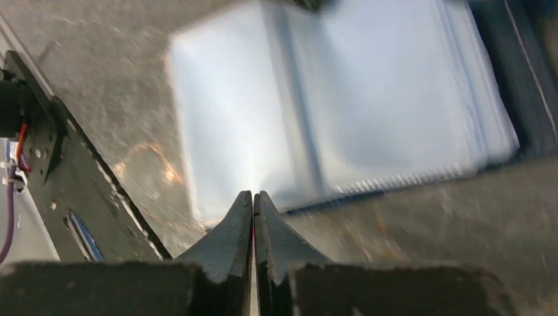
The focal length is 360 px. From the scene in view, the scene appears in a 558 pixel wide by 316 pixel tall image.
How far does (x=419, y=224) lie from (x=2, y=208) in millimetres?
525

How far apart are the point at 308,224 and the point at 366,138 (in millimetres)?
49

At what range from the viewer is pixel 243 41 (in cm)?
16.7

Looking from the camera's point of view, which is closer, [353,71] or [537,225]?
[537,225]

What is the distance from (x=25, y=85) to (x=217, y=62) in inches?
12.38

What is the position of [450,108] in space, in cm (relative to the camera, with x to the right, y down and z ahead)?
(5.8, -1.7, 12.6)

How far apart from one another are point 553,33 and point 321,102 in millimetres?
77

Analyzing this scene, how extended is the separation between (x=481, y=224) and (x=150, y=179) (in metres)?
0.197

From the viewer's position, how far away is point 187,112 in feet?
0.589

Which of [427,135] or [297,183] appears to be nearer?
[427,135]

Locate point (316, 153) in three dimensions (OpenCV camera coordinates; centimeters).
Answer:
(1.6, -0.2, 15.3)

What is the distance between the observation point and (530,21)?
0.379ft

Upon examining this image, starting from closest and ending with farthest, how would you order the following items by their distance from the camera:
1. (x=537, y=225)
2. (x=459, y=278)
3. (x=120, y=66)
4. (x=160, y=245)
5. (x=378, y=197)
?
(x=459, y=278)
(x=537, y=225)
(x=378, y=197)
(x=160, y=245)
(x=120, y=66)

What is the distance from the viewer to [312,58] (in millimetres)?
156

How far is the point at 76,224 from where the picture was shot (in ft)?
0.997

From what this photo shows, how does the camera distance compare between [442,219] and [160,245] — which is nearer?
[442,219]

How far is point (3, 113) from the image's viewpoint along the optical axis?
345 mm

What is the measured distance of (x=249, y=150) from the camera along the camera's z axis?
166 mm

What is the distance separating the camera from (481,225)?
0.123 meters

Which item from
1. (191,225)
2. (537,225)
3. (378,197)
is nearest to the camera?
(537,225)

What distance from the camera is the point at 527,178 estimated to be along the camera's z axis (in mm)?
116

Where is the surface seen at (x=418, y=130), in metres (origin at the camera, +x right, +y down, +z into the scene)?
(0.050, -0.010, 0.131)

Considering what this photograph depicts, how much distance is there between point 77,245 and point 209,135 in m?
0.209
